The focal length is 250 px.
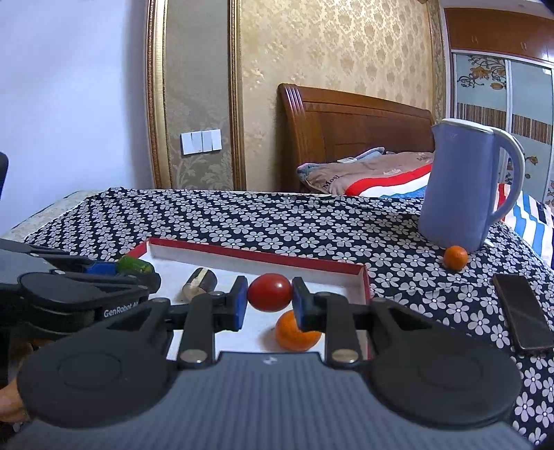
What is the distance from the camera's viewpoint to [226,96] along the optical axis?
1.030 metres

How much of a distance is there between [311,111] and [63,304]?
134.2cm

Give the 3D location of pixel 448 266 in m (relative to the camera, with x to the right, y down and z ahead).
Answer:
(0.289, 0.076, 0.338)

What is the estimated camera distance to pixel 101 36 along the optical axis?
0.694 meters

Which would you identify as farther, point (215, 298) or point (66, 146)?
point (66, 146)

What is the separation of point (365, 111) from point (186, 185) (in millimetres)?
1194

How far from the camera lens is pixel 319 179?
1111 mm

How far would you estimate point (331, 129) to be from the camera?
4.354ft

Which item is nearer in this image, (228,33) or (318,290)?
(318,290)

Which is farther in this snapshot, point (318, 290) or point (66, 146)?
point (66, 146)

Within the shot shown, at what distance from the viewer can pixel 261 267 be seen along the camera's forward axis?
33.9 centimetres

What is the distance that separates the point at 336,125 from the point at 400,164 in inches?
17.46

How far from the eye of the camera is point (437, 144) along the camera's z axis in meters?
0.405

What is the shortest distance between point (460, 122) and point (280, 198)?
435mm

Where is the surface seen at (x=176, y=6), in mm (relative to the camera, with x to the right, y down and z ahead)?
(-388, -887, 750)

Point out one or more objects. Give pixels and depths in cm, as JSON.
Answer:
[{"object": "red fruit", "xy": [270, 293], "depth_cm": 12.9}]

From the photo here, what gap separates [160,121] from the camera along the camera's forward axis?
899mm

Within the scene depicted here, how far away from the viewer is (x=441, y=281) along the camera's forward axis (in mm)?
310
